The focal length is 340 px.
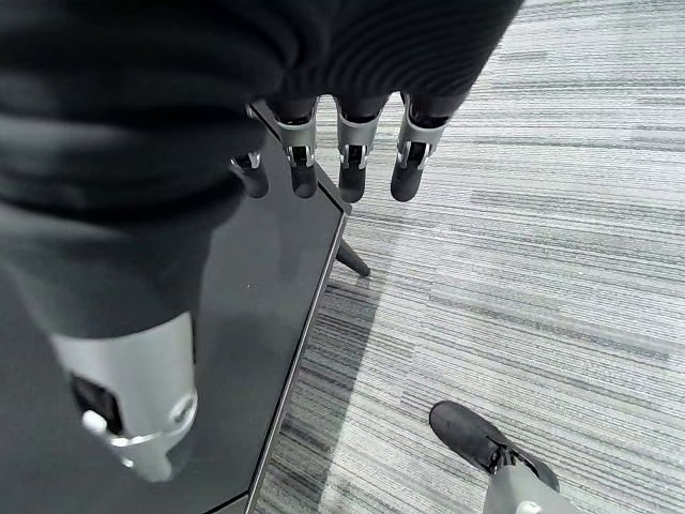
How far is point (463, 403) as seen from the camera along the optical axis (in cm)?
54.0

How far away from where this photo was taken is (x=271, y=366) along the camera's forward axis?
388mm

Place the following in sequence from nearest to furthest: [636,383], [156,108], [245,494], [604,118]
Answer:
1. [156,108]
2. [245,494]
3. [636,383]
4. [604,118]

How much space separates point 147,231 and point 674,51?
861 millimetres

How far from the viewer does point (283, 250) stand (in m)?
0.360

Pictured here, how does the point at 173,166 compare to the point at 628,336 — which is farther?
the point at 628,336

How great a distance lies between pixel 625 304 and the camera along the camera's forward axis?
490 mm

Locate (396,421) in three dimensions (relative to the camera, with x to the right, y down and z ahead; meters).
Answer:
(0.117, 0.250, 0.575)

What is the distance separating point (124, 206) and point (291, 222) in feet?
1.005

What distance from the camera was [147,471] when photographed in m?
0.086

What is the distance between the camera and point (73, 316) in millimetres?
63

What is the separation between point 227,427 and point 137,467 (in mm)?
287

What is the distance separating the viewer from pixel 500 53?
68.4 centimetres

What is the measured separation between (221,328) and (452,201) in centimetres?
50.7

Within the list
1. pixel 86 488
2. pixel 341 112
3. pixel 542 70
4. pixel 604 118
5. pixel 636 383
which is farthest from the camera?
pixel 542 70

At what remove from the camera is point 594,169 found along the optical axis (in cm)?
55.5

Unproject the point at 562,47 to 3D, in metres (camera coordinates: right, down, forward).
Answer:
(0.439, -0.424, 0.632)

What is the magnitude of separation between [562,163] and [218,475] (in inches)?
27.03

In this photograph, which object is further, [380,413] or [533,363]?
[380,413]

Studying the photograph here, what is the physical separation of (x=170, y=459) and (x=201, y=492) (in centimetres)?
31.0

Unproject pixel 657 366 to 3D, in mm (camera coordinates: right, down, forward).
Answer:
(447, 126, 456)

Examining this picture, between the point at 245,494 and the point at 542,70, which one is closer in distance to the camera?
the point at 245,494

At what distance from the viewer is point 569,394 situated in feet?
1.600
